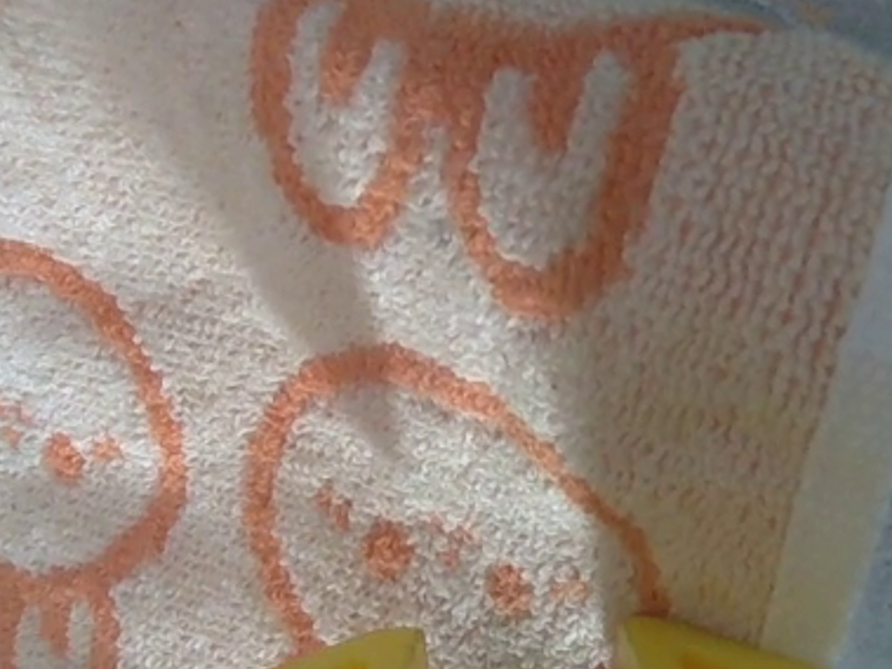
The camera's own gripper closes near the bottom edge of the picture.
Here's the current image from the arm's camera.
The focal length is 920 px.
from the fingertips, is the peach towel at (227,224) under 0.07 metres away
yes
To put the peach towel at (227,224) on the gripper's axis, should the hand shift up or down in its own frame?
up
